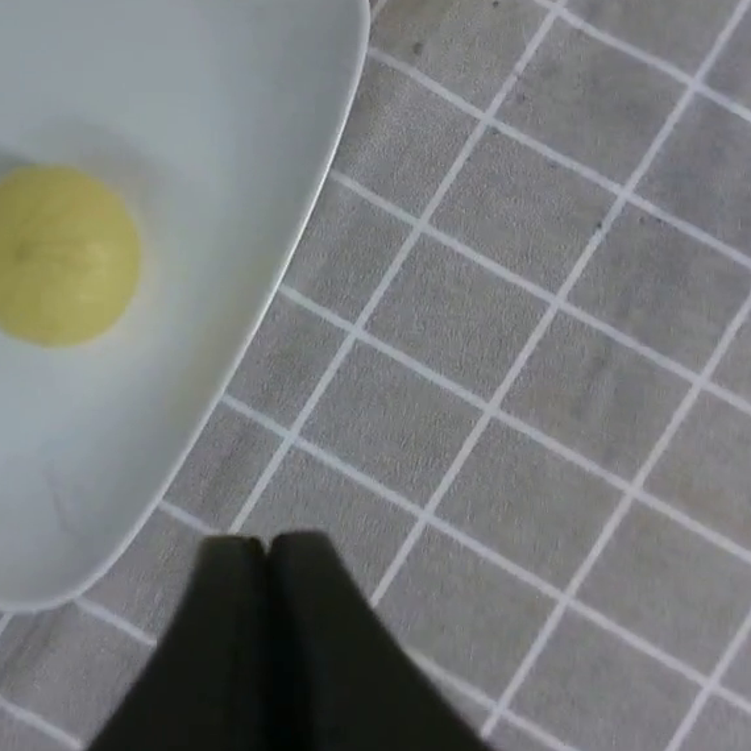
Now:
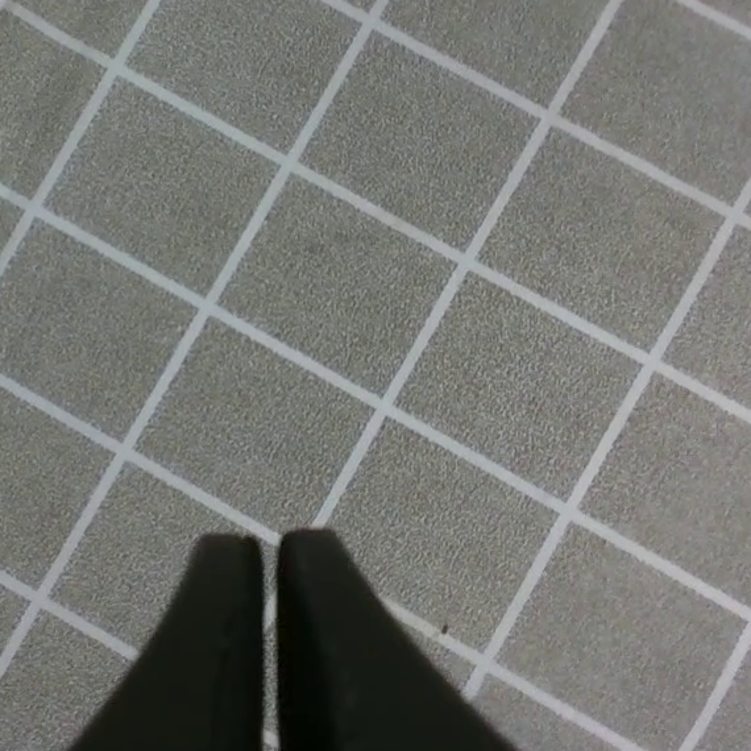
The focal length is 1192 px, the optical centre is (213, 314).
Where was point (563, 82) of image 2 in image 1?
[577, 574]
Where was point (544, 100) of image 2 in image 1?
[562, 586]
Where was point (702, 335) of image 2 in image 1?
out of view
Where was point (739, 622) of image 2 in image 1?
out of view
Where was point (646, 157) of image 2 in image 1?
[640, 637]
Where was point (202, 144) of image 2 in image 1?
hidden
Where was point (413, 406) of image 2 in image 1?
out of view
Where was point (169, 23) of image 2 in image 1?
[269, 508]
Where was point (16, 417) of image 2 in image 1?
out of view
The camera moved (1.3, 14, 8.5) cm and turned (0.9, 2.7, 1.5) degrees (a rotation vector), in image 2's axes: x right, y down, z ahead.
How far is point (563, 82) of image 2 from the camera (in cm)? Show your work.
In image 1: (577, 574)
Lens distortion: small
With the camera's turn undone = (577, 574) rotated by (-0.9, -2.7, -1.5) degrees = (524, 581)
Shift in y = 581 - 82 = 499 px
Pixels from centre = 581 - 314 = 267 px
Depth = (focal length * move down - pixels from centre * move ahead) / shift = (1192 * 14 - 267 * 8.5) / 499 = (16688 - 2269.5) / 499 = 14418.5 / 499 = 28.9 cm
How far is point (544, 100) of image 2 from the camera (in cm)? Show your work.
In image 1: (562, 586)
Lens distortion: small
With the camera's turn undone = (562, 586) rotated by (-0.9, -2.7, -1.5) degrees = (510, 594)
Shift in y = 594 - 100 = 494 px
Pixels from centre = 594 - 314 = 280 px
Depth = (focal length * move down - pixels from centre * move ahead) / shift = (1192 * 14 - 280 * 8.5) / 494 = (16688 - 2380) / 494 = 14308 / 494 = 29.0 cm
